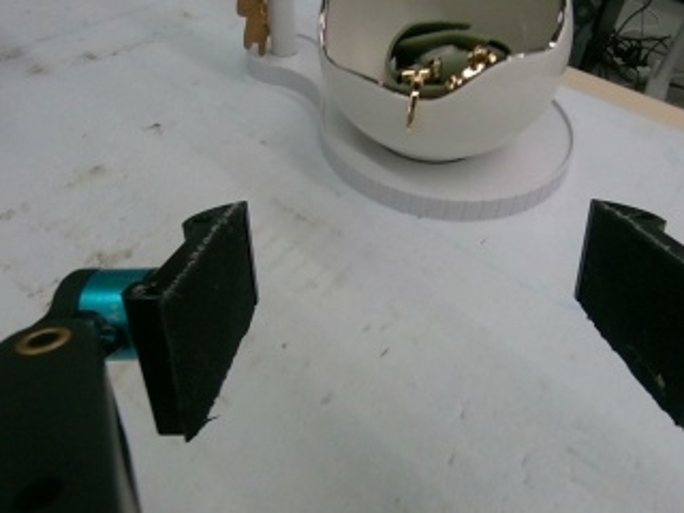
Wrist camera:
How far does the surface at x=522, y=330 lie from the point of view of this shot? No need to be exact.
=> 21cm from the camera.
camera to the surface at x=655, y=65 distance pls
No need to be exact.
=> The surface at x=655, y=65 sits about 156cm away.
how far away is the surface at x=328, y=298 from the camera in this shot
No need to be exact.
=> That's 22cm.
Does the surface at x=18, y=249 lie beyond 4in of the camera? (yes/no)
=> Yes
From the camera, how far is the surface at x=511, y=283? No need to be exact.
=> 23cm, roughly.
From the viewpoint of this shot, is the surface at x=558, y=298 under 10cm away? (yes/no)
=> No
